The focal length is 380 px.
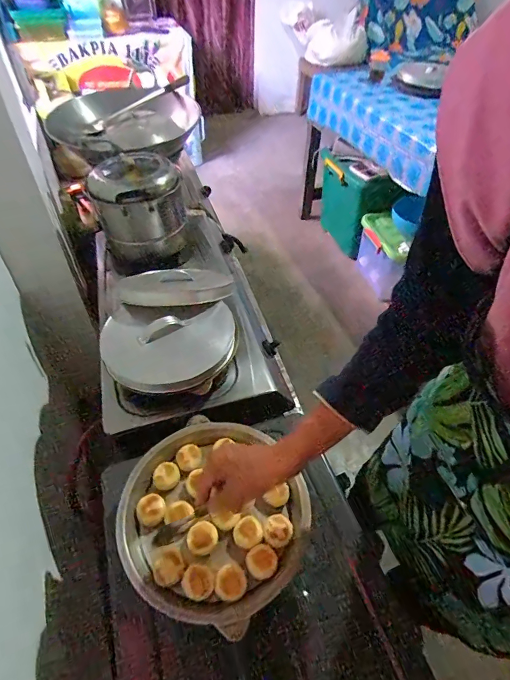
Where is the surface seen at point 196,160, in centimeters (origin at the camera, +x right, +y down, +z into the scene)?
(-37.8, -116.1, 247.2)

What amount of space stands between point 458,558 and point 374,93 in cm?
161.7

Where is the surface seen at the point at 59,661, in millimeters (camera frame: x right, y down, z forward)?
(-307, 505, 602)

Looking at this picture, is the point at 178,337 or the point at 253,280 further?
the point at 253,280

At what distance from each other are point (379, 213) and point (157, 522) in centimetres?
159.4

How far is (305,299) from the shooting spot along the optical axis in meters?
1.92

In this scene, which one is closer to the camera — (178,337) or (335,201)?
(178,337)

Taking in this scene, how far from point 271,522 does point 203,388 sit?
10.02 inches

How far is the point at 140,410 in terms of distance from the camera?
706mm

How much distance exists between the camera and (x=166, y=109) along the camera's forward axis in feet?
4.22

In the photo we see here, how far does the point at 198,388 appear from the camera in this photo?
0.69m

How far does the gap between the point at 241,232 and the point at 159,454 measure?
1530mm

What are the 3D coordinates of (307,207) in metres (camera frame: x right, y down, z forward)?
(0.276, -0.697, 2.010)

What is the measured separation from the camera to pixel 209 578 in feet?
1.62

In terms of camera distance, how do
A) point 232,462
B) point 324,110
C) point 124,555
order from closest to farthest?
point 232,462, point 124,555, point 324,110

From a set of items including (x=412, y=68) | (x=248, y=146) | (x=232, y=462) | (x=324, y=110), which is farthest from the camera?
(x=248, y=146)

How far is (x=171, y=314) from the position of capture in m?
0.74

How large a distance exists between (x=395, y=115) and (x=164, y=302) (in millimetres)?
1184

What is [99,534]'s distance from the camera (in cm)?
74.4

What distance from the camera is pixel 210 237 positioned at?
123.8 centimetres

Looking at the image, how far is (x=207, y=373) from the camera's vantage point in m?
0.68

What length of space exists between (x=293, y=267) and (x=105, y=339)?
1.40 meters

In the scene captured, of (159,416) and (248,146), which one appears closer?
(159,416)
